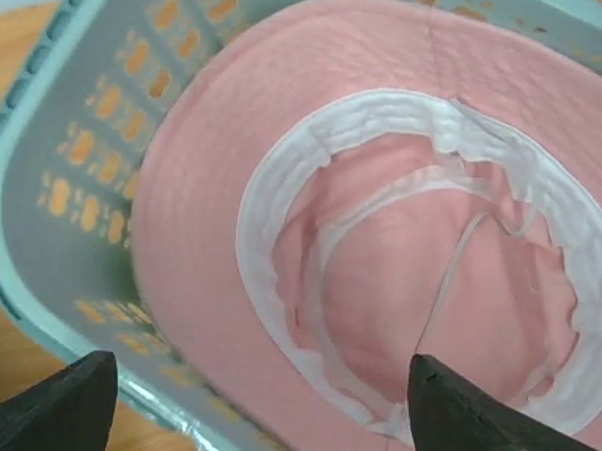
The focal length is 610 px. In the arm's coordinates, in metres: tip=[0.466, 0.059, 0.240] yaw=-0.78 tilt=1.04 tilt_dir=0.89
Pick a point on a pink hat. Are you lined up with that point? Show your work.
Pink hat: pixel (387, 179)
Going straight down, the gripper lands at: (322, 380)
Gap right in the picture ≈ 0.032 m
Gap up in the picture ≈ 0.115 m
Picture right, in the arm's axes = (cos(yaw), sin(yaw)) = (cos(-0.78), sin(-0.78)) = (0.711, -0.703)
Picture up, in the arm's axes = (-sin(yaw), cos(yaw)) = (0.703, 0.711)
Move = gap right × picture right + gap up × picture up = 0.032 × (0.711, -0.703) + 0.115 × (0.703, 0.711) = (0.104, 0.059) m
Goal = tip + move = (0.466, 0.059) + (0.104, 0.059) = (0.570, 0.118) m
Distance to move = √(0.104² + 0.059²) = 0.120 m
Lined up (within 0.02 m)? 0.120 ≥ 0.02, so no
